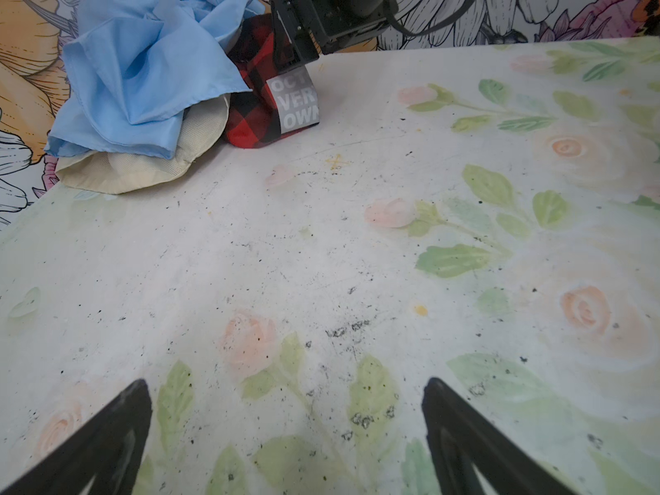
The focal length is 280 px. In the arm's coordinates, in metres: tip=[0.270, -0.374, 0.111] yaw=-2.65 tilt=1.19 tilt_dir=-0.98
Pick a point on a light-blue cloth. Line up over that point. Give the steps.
Light-blue cloth: at (147, 62)
Where the gripper would land: (327, 440)
Gap right in the picture ≈ -0.172 m
Gap up in the picture ≈ 0.359 m
Picture right, in the arm's axes = (cos(yaw), sin(yaw)) = (cos(-2.65), sin(-2.65)) = (-0.882, -0.472)
Picture up, in the arm's axes = (-sin(yaw), cos(yaw)) = (0.472, -0.882)
Move = gap right × picture right + gap up × picture up = -0.172 × (-0.882, -0.472) + 0.359 × (0.472, -0.882) = (0.321, -0.235) m
New position = tip + move = (0.270, -0.374) + (0.321, -0.235) = (0.591, -0.609) m
Distance to move = √(0.321² + (-0.235)²) = 0.398 m
Lined up before the move (within 0.02 m)? 0.398 ≥ 0.02, so no
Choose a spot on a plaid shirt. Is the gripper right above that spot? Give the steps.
Plaid shirt: at (252, 124)
Where the gripper would land: (327, 440)
Gap right in the picture ≈ -0.060 m
Gap up in the picture ≈ 0.310 m
Picture right, in the arm's axes = (cos(yaw), sin(yaw)) = (cos(-2.65), sin(-2.65)) = (-0.882, -0.472)
Picture up, in the arm's axes = (-sin(yaw), cos(yaw)) = (0.472, -0.882)
Move = gap right × picture right + gap up × picture up = -0.060 × (-0.882, -0.472) + 0.310 × (0.472, -0.882) = (0.199, -0.245) m
New position = tip + move = (0.270, -0.374) + (0.199, -0.245) = (0.469, -0.619) m
Distance to move = √(0.199² + (-0.245)²) = 0.316 m
Lined up (within 0.02 m)? 0.316 ≥ 0.02, so no
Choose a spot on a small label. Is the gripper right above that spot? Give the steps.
Small label: at (291, 86)
Where the gripper would land: (327, 440)
Gap right in the picture ≈ -0.003 m
Gap up in the picture ≈ 0.319 m
Picture right, in the arm's axes = (cos(yaw), sin(yaw)) = (cos(-2.65), sin(-2.65)) = (-0.882, -0.472)
Picture up, in the arm's axes = (-sin(yaw), cos(yaw)) = (0.472, -0.882)
Move = gap right × picture right + gap up × picture up = -0.003 × (-0.882, -0.472) + 0.319 × (0.472, -0.882) = (0.153, -0.280) m
New position = tip + move = (0.270, -0.374) + (0.153, -0.280) = (0.423, -0.654) m
Distance to move = √(0.153² + (-0.280)²) = 0.319 m
Lined up (within 0.02 m)? 0.319 ≥ 0.02, so no
